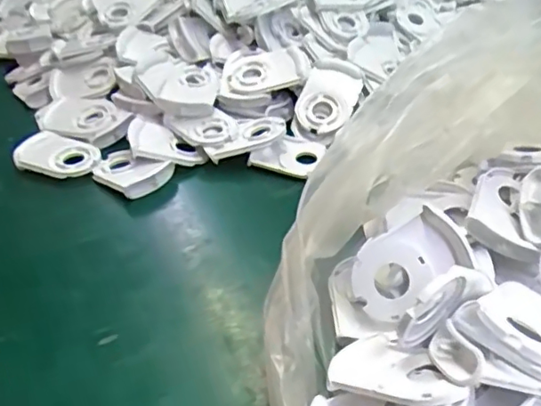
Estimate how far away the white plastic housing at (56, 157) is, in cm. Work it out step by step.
Opposite edges: (16, 146), (96, 165)
Real size ≈ 8.4 cm
Apparent size = √((96 - 16)² + (165 - 146)²) = 82 px
Focal length ≈ 570 px
Distance from the camera = focal length · real size / apparent size = 570 · 8.4 / 82 = 58.4 cm
